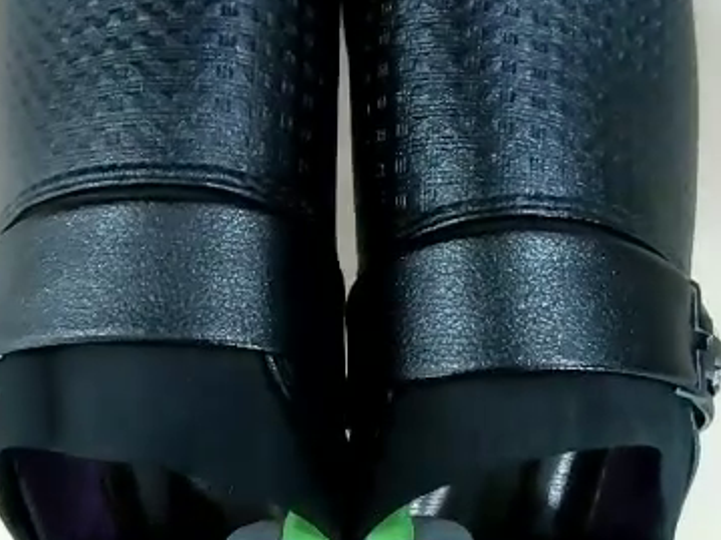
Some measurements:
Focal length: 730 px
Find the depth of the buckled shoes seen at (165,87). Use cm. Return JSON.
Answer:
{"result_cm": 11.2}
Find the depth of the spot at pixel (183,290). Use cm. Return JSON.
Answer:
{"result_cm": 10.6}
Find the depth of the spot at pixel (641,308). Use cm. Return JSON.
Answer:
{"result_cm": 11.1}
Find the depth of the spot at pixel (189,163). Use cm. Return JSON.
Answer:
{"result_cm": 11.1}
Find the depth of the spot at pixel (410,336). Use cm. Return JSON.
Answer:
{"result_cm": 11.5}
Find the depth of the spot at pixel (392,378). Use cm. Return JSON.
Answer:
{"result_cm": 11.6}
